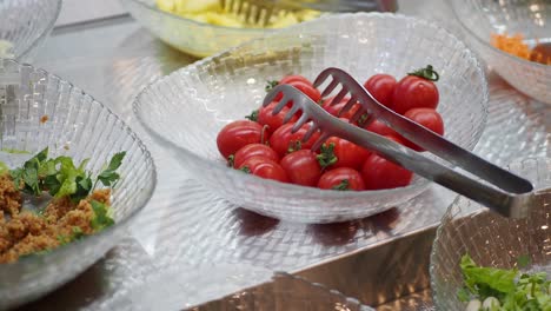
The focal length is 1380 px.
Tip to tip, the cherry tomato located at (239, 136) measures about 0.033 meters.
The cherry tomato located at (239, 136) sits 0.952 meters from the camera.
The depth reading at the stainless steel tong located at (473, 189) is 0.836 meters.
